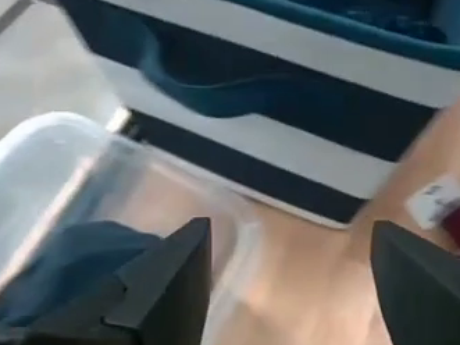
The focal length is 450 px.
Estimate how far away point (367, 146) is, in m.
0.279
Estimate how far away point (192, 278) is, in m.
0.078
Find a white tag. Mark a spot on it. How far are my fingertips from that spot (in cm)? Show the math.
Where the fingertips would meet: at (299, 248), depth ≈ 11.0 cm
White tag: at (438, 199), depth ≈ 44.7 cm
Ahead = object depth - fingertip depth = 44.7 - 11.0 = 33.7 cm
Right of the fingertips ≈ 17.0 cm
Down from the fingertips ≈ 1.1 cm
Total distance = sqrt(ahead^2 + right^2 + down^2) = sqrt(33.7^2 + 17.0^2 + 1.1^2) = 37.8 cm
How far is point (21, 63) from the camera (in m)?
1.771
